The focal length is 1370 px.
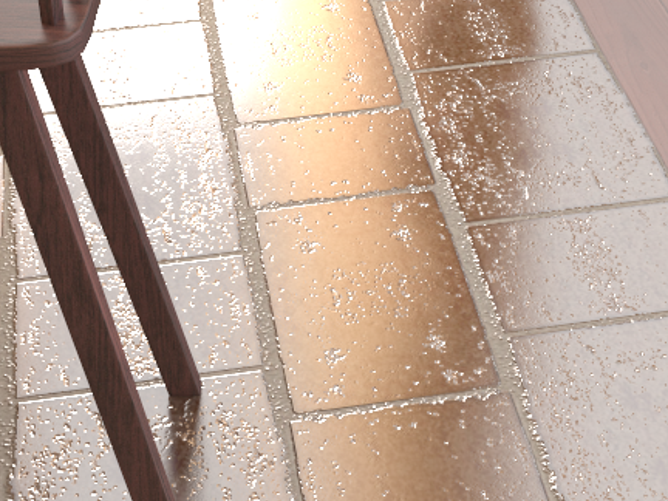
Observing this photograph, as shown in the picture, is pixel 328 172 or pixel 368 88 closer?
pixel 328 172

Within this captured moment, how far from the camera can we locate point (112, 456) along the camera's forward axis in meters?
2.12

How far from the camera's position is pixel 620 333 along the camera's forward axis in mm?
2303

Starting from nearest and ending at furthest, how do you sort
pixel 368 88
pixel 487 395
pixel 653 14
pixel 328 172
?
pixel 487 395
pixel 328 172
pixel 368 88
pixel 653 14

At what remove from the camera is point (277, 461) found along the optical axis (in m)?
2.11

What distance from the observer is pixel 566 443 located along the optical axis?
2.12 meters

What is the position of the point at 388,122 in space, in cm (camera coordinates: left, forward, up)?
(-11, 279, 25)

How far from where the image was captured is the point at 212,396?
222 cm

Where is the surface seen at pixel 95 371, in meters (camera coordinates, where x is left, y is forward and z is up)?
(0.31, 1.79, -0.16)

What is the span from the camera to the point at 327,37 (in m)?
3.05

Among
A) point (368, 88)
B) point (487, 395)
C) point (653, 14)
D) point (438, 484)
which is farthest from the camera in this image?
point (653, 14)

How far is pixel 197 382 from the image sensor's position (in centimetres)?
221

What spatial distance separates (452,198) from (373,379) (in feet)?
1.64

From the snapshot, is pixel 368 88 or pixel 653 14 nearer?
pixel 368 88

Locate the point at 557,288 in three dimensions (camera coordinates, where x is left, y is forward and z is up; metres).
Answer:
(-0.39, 2.40, -0.07)

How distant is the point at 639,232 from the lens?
2.51m

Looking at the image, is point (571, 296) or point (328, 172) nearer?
point (571, 296)

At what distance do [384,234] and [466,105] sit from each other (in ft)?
1.45

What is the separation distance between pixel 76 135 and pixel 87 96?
0.07m

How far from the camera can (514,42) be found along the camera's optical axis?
301 cm

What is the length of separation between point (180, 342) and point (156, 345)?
0.04 metres

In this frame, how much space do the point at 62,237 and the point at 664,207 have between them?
1.30 m

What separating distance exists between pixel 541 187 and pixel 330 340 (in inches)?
22.5
